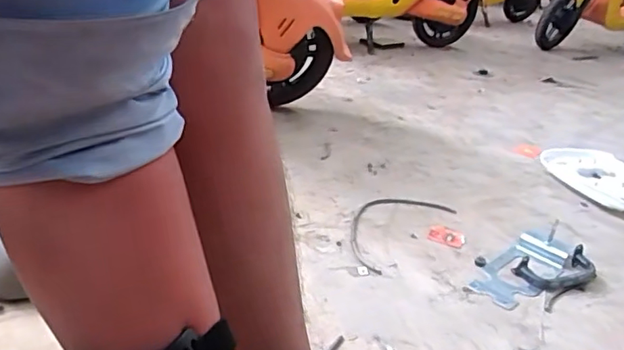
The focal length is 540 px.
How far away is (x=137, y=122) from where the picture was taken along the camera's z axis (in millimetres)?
278

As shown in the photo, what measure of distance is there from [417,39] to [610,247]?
1.80 metres

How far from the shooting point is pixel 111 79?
250 millimetres

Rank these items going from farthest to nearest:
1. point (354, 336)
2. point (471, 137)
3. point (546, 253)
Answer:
point (471, 137) → point (546, 253) → point (354, 336)

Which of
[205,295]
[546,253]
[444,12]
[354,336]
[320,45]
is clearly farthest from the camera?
[444,12]

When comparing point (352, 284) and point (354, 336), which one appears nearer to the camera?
point (354, 336)

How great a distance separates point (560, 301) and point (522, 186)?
1.716 feet

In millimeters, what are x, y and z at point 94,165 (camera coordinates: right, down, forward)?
(-108, -5, 268)

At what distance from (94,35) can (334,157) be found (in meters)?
1.11

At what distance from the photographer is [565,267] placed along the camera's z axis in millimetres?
1011

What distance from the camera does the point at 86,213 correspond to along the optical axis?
26.4 cm

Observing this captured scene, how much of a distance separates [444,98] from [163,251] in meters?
1.77

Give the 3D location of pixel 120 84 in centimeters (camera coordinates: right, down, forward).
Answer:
(-9.1, -4.3, 25.7)

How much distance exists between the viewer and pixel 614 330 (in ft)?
2.87

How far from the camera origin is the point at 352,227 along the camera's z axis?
1058 mm

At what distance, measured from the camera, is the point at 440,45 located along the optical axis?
104.06 inches

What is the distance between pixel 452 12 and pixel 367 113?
111.2 centimetres

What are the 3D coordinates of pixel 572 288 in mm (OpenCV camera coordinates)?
(457, 200, 950)

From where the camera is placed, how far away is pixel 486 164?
1.42 metres

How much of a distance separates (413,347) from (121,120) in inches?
25.00

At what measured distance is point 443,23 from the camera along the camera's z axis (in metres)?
2.56

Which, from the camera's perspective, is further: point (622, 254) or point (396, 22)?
point (396, 22)

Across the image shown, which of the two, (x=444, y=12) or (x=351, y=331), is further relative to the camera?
(x=444, y=12)
